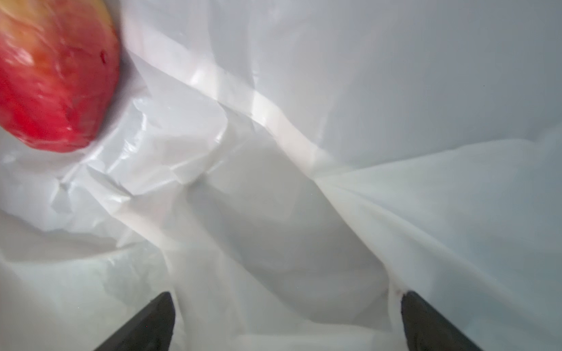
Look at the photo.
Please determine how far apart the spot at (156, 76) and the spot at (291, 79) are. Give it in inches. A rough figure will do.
roughly 3 in
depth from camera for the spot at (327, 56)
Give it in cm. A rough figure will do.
roughly 12 cm
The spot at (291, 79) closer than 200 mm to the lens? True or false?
true
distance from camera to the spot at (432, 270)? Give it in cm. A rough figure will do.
roughly 11 cm
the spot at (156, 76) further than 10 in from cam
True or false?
false
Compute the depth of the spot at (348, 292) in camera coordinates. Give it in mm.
roughly 118 mm
